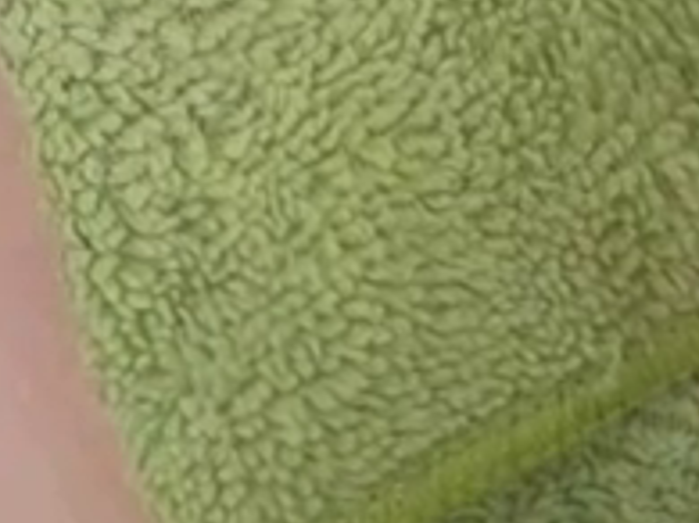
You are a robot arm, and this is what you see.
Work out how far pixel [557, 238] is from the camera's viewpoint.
~10.8 cm.

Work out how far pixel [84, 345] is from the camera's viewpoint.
~14.6 cm.

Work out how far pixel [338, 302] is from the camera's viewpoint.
~11.9 cm.

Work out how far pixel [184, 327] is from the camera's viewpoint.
~12.6 cm.

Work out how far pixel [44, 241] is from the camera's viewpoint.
~14.8 cm.

